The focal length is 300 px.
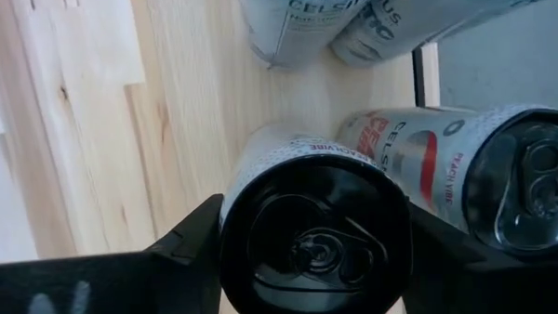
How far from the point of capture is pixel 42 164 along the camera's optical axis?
269 mm

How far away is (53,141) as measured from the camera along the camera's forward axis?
0.267 metres

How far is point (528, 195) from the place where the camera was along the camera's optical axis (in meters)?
0.092

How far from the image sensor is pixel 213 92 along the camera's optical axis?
22.8 cm

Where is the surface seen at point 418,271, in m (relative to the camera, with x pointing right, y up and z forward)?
(0.039, -0.032, 0.083)

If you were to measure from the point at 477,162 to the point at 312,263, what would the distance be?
0.059 m

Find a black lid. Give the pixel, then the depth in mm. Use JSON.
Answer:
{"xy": [317, 247], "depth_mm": 82}

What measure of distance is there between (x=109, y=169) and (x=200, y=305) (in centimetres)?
23.9

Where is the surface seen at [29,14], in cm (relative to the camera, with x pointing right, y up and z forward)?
(-21.0, 12.0, 25.5)

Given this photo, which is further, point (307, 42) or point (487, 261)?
point (307, 42)

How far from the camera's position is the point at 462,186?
92 millimetres

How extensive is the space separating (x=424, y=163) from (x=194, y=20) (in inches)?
7.48

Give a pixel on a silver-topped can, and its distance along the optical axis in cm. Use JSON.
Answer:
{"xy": [530, 192], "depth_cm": 9.2}

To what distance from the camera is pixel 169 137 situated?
10.76 inches

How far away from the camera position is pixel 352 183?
8.2cm

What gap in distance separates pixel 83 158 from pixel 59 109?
0.047 meters

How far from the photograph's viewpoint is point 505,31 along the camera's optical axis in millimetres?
1103

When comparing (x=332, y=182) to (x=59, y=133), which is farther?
(x=59, y=133)
